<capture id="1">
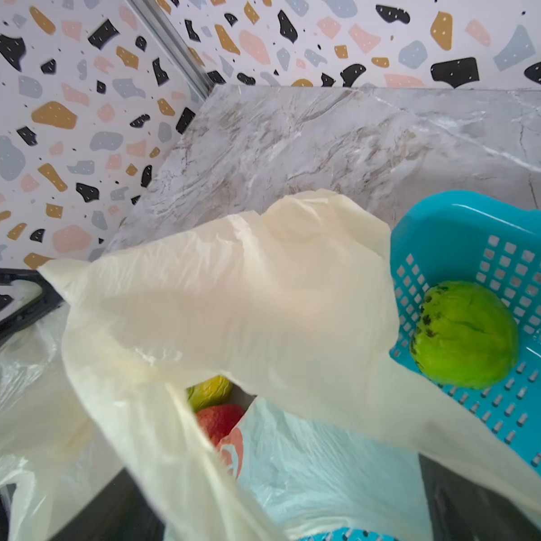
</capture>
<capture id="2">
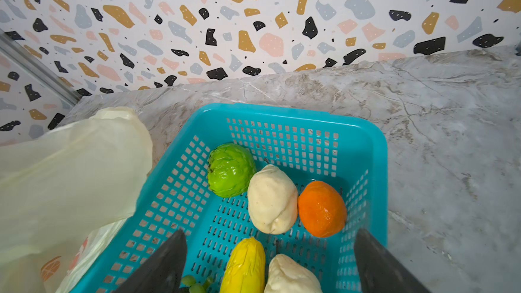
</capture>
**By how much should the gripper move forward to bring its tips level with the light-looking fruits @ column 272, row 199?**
4.4 inches from the fingertips.

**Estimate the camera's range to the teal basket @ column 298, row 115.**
The depth is 9.9 inches.

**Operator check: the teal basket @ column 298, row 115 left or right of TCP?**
The answer is right.

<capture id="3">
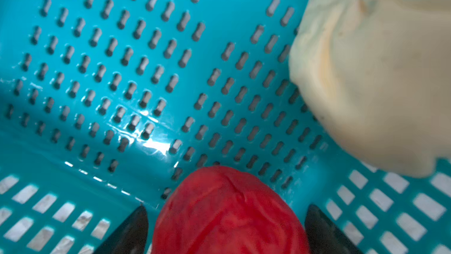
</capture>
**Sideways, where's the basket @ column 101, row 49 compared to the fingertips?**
Maybe 2.6 inches to the left.

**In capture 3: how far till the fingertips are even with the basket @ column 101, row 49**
It's 1.9 inches.

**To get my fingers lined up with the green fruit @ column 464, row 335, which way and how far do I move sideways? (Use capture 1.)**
About 4.4 inches to the right, I think.

